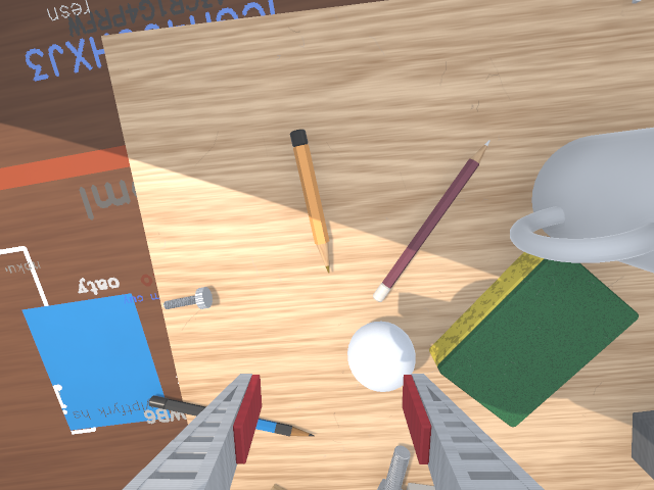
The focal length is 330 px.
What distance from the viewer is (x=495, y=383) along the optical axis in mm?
206

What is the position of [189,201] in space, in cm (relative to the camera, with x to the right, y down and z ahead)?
(-8.9, -2.8, 21.3)

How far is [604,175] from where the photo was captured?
15.2cm

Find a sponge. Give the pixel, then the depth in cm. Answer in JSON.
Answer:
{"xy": [529, 335], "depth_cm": 19.8}

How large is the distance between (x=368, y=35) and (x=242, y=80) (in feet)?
0.254

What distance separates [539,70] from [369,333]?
0.599 feet

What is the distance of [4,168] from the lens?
0.699ft

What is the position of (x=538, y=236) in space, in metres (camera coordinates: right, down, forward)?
(0.097, -0.004, 0.150)

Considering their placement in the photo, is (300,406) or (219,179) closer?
(219,179)

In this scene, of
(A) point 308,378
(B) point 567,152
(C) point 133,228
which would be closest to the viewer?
(B) point 567,152

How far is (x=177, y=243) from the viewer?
0.220 m

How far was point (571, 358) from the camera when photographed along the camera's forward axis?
0.200m

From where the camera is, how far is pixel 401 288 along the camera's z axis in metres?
0.222

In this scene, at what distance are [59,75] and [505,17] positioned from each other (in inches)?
10.39

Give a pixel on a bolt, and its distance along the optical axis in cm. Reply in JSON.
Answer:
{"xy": [199, 299], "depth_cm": 21.3}

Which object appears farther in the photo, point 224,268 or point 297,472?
point 297,472

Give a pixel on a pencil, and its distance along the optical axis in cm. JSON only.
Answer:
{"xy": [311, 193], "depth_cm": 20.0}

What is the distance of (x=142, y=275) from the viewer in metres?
0.227

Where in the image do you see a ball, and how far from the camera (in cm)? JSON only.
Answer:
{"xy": [381, 356], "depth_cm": 18.9}

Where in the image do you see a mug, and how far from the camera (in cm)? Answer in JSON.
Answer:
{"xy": [594, 202], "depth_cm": 15.5}

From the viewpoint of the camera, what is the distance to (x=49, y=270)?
8.98 inches

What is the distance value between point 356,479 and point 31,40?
1.222 feet
